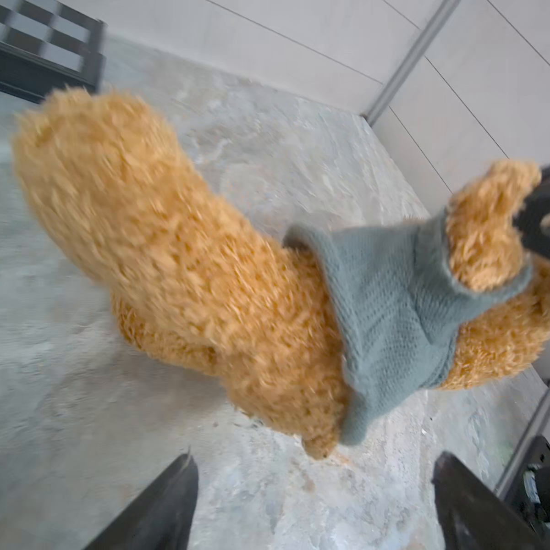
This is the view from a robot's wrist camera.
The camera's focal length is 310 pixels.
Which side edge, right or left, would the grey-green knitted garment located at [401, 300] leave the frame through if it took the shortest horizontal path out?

right

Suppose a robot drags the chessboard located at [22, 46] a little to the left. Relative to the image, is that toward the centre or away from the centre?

away from the centre

